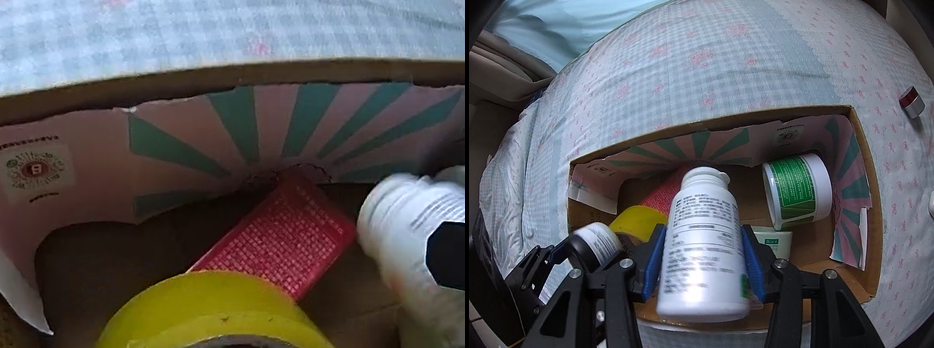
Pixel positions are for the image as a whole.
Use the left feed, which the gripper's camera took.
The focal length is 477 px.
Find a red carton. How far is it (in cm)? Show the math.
Pixel: (278, 237)
Edges: (245, 218), (314, 285)
Apparent size = sqrt((314 - 245)^2 + (285 - 218)^2) = 96 px
Actual size: about 4.0 cm
Depth = focal length * actual size / apparent size = 477 * 4.0 / 96 = 19.9 cm
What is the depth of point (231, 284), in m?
0.16
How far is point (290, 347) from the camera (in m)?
0.14
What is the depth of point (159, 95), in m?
0.15
